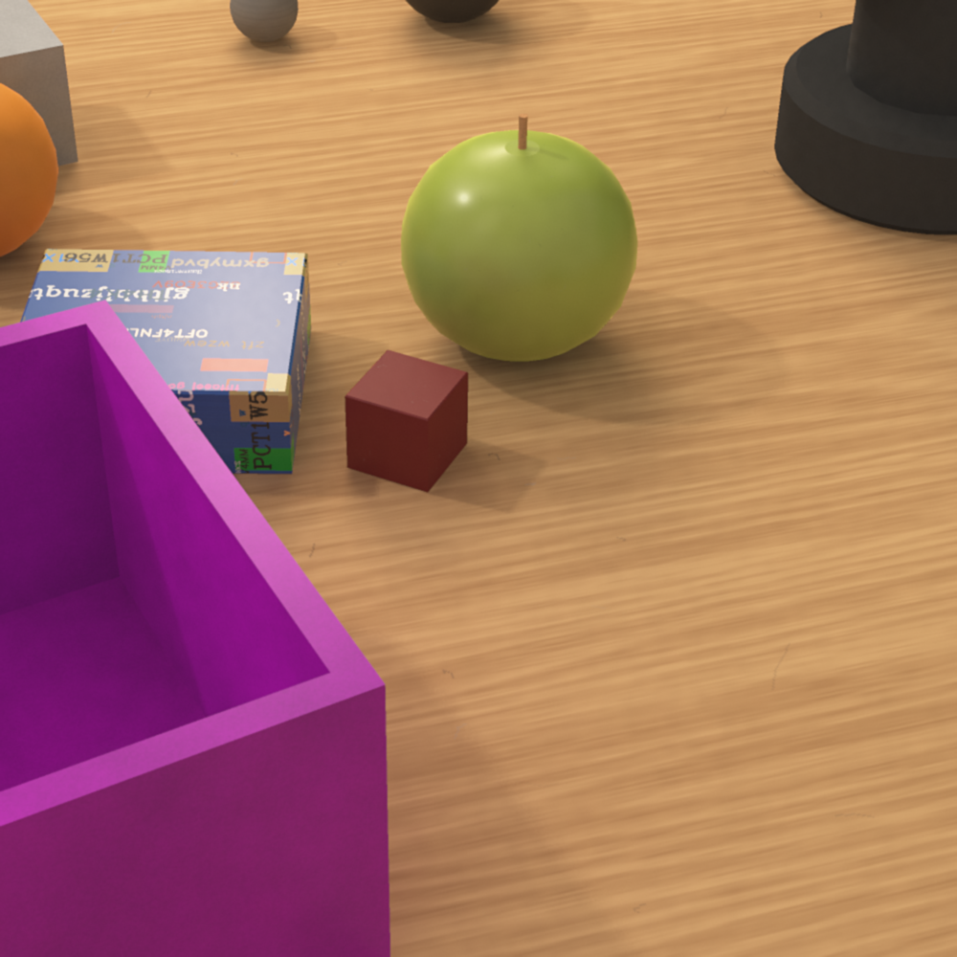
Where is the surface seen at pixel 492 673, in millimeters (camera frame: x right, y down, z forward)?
(3, 48, 465)

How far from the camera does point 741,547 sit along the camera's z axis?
50.5 centimetres

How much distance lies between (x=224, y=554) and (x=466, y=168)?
18.8cm

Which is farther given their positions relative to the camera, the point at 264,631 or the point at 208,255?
the point at 208,255

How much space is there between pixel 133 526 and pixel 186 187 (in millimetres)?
226

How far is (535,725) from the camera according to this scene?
0.451 meters

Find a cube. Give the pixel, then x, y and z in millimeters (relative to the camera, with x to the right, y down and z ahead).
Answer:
(407,420), at (-19, -16, 509)

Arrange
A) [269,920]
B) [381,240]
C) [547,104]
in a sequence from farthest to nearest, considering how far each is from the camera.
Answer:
[547,104] > [381,240] > [269,920]

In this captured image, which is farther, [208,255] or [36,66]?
[36,66]

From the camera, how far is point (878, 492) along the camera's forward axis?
0.524 metres

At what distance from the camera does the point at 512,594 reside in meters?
0.488

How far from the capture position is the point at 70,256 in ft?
1.841

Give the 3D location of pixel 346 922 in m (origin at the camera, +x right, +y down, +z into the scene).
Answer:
(-0.026, 0.089, 0.381)

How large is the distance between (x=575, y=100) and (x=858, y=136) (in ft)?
0.416

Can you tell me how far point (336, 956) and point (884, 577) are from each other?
0.618 feet

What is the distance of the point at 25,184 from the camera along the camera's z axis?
58.5cm

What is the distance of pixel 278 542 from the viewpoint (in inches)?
14.89

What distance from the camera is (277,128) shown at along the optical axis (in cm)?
68.7
